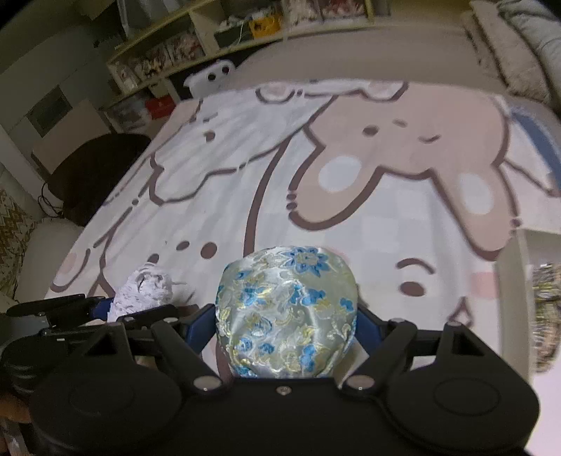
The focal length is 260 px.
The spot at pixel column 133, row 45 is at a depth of 87cm.
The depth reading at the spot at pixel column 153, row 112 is 128cm.
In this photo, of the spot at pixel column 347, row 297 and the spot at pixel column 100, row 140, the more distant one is the spot at pixel column 100, row 140.
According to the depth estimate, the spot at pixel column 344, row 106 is 38cm from the camera.
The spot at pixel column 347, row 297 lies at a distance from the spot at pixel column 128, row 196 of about 42cm.
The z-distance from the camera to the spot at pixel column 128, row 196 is 39cm.
